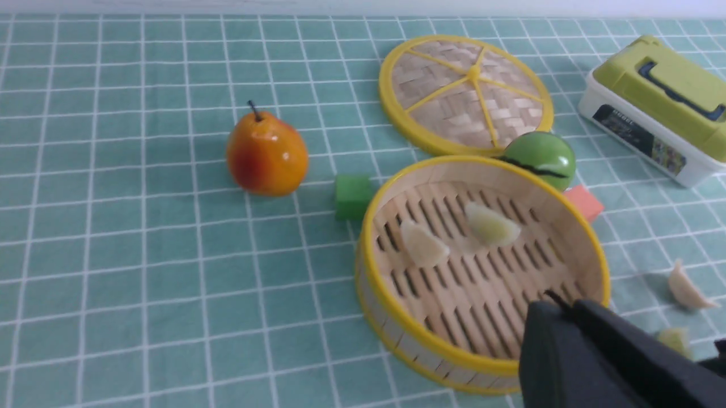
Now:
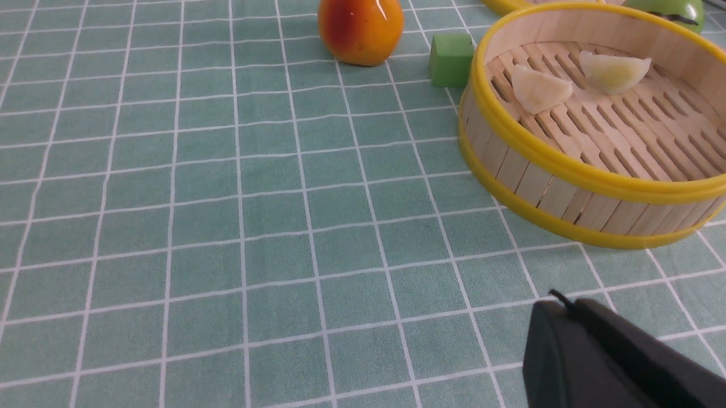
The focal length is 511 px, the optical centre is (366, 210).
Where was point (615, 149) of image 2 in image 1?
[484, 303]
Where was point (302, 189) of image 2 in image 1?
[204, 338]
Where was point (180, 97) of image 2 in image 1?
[90, 233]
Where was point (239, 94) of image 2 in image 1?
[148, 229]
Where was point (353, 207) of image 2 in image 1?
[251, 357]
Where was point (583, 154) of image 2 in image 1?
[456, 308]
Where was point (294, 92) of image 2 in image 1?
[202, 225]
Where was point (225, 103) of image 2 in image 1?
[133, 240]
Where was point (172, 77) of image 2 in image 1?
[82, 208]
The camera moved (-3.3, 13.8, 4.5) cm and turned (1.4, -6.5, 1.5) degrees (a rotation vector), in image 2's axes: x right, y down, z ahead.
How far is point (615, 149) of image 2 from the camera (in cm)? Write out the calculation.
Match in image 1: (484, 303)
Lens distortion: small
With the camera's turn undone = (484, 303) rotated by (-1.4, 6.5, -1.5) degrees = (550, 315)
Parallax in y = 315 - 149 = 166 px
Pixels from centre = 315 - 210 = 105 px
Depth = (focal length * move down - pixels from centre * move ahead) / parallax = (511 * 13.8 - 105 * 4.5) / 166 = (7051.8 - 472.5) / 166 = 6579.3 / 166 = 39.6 cm
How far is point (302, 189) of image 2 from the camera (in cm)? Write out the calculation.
Match in image 1: (204, 338)
Lens distortion: small
With the camera's turn undone = (204, 338) rotated by (-1.4, 6.5, -1.5) degrees = (268, 351)
Parallax in y = 351 - 189 = 162 px
Pixels from centre = 351 - 210 = 141 px
Depth = (focal length * move down - pixels from centre * move ahead) / parallax = (511 * 13.8 - 141 * 4.5) / 162 = (7051.8 - 634.5) / 162 = 6417.3 / 162 = 39.6 cm
